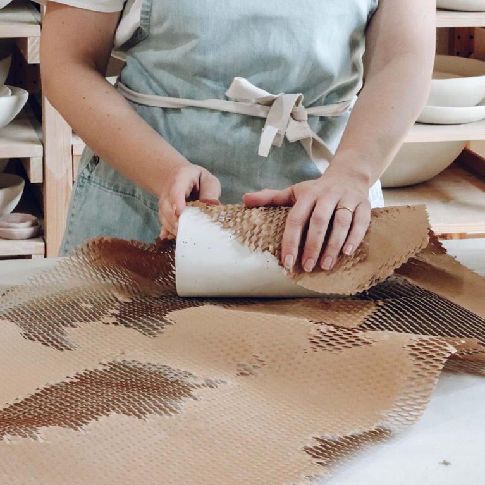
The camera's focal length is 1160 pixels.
Prompt: Tell me the distance from the viewpoint to the apron tie at (261, 105).
A: 1.7m
B: 0.8m
Response: A

